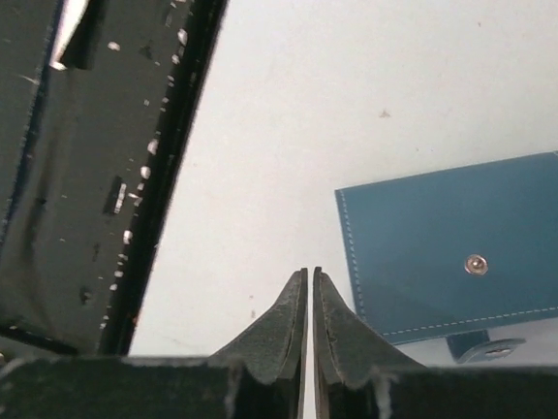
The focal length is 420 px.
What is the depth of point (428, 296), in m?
0.171
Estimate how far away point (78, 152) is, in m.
0.203
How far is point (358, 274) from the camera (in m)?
0.180
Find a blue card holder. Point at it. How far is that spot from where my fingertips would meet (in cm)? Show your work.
Where the fingertips would meet: at (308, 280), depth ≈ 14.9 cm
Blue card holder: at (474, 244), depth ≈ 17.6 cm
Ahead = object depth − fingertip depth = 17.6 − 14.9 = 2.7 cm
Right of the fingertips ≈ 6.9 cm
Down from the fingertips ≈ -1.2 cm
Straight-line distance = √(ahead² + right² + down²) = √(2.7² + 6.9² + (-1.2)²) = 7.5 cm
